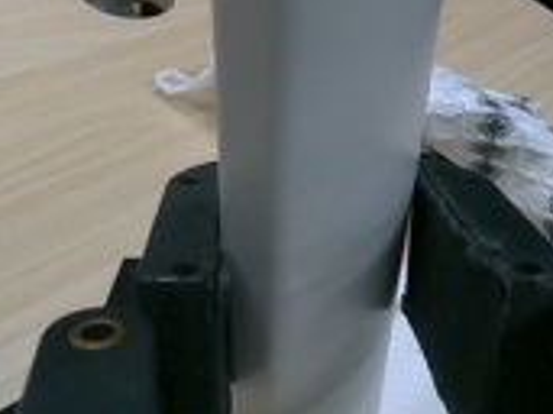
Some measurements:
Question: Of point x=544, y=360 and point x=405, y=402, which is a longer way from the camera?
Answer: Point x=405, y=402

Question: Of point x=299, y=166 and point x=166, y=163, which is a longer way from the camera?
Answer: Point x=166, y=163

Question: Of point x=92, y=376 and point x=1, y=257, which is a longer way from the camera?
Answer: Point x=1, y=257

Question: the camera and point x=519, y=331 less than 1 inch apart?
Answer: No

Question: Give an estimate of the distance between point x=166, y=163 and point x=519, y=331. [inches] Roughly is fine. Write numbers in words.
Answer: Eight inches

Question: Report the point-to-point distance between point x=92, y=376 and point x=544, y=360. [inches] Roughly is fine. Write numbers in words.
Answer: Two inches

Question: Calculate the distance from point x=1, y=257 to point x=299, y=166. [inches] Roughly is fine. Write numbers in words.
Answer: Seven inches

